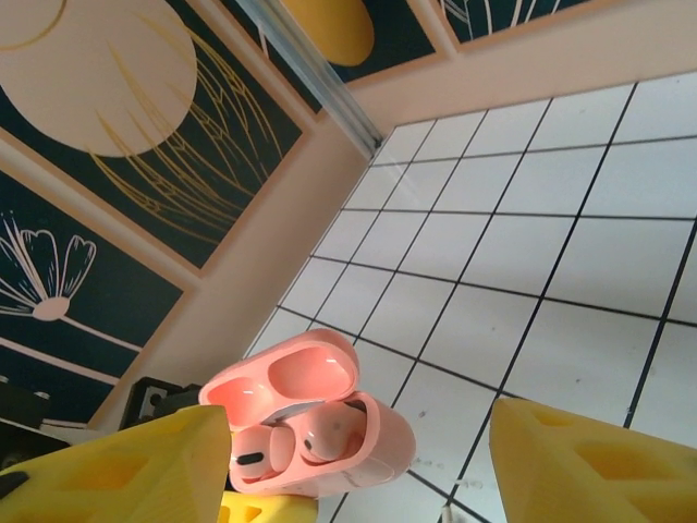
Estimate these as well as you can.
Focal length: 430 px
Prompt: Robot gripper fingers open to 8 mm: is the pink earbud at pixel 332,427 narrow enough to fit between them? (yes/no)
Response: No

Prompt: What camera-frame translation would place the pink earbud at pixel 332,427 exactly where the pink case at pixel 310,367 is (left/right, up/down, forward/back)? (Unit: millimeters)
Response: 7 to the left, 13 up and 13 forward

